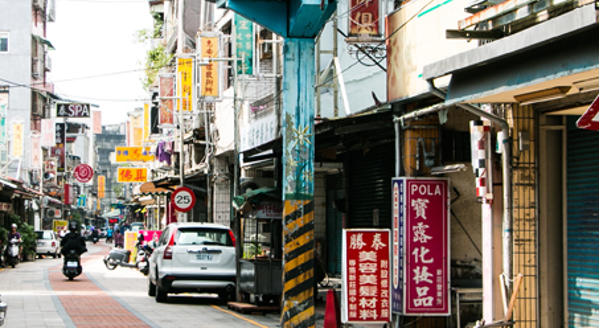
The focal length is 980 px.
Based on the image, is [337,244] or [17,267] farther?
[17,267]

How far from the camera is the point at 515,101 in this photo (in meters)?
11.0

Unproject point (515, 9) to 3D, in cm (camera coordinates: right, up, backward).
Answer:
(230, 165, -1060)

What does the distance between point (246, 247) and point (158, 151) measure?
992 inches

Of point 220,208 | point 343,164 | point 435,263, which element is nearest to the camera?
point 435,263

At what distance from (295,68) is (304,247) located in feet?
8.54

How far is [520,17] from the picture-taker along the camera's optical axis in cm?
1065

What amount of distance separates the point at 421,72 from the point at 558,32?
5.24 meters

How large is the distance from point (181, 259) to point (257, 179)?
6.28 m

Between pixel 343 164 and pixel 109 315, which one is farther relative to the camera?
pixel 343 164

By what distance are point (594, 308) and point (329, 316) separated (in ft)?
11.8

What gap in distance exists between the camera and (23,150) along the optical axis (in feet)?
167

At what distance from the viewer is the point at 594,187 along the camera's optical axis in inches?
465

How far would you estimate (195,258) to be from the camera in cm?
2057

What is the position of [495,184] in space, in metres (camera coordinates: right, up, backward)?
(2.36, -0.25, -11.96)

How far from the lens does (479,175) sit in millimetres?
12181

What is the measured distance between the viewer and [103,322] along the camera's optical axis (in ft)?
53.6

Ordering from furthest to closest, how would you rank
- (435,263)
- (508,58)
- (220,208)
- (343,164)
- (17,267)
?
1. (17,267)
2. (220,208)
3. (343,164)
4. (435,263)
5. (508,58)

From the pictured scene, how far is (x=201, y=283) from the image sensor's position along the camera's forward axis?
20.6m

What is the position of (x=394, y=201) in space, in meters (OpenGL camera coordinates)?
(1.34, -0.53, -13.90)

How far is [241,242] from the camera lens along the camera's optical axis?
789 inches

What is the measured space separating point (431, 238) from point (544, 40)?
5.25 meters

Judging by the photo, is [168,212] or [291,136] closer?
[291,136]
